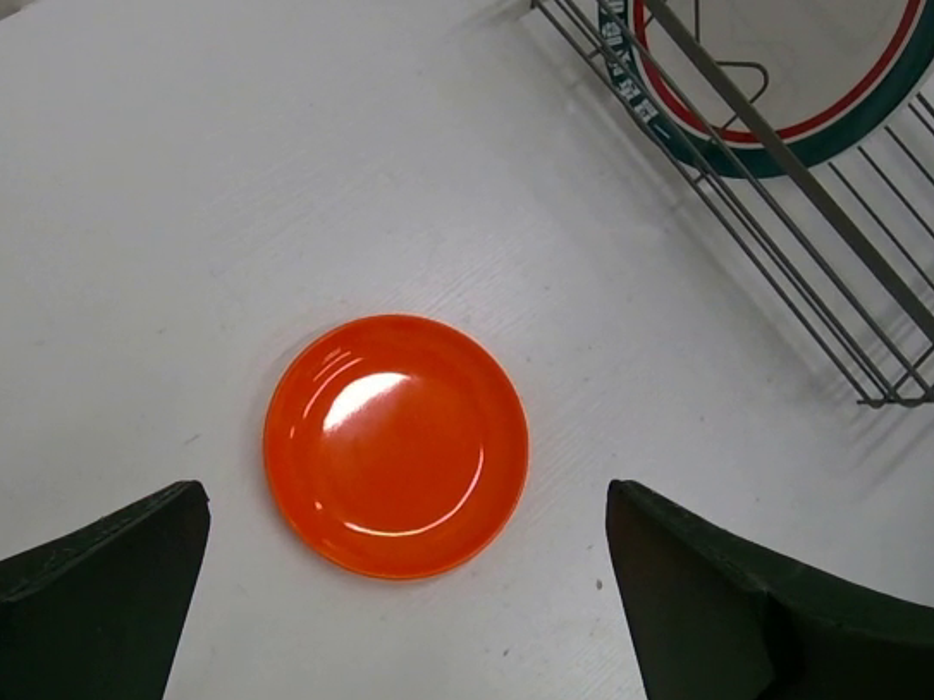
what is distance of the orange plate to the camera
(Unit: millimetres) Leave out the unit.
390
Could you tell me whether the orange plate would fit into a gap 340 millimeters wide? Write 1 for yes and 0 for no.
1
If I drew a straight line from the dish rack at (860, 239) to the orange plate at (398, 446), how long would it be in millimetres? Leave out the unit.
270
